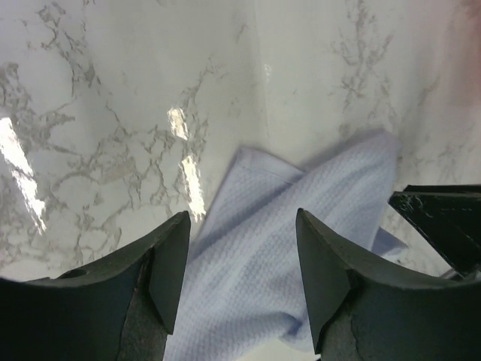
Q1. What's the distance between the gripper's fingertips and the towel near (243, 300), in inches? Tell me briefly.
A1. About 5.0 inches straight-line.

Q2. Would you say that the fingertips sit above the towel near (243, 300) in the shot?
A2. Yes.

